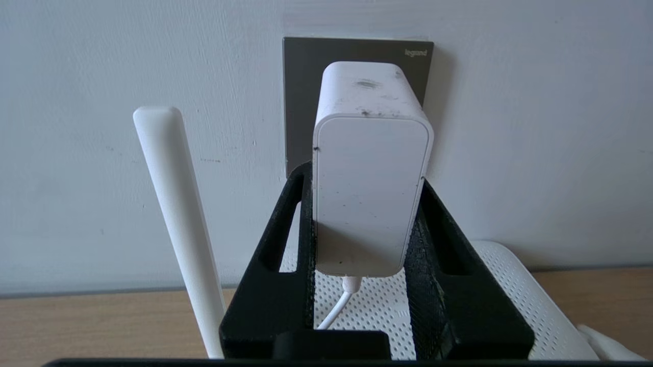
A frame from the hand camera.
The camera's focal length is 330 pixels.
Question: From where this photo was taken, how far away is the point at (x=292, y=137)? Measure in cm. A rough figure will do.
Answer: approximately 21 cm

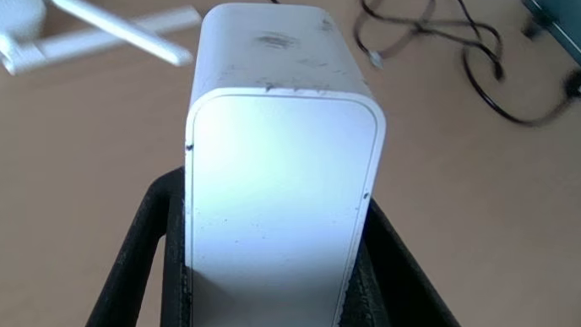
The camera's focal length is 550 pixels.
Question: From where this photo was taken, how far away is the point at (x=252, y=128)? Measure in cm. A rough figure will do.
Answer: approximately 9 cm

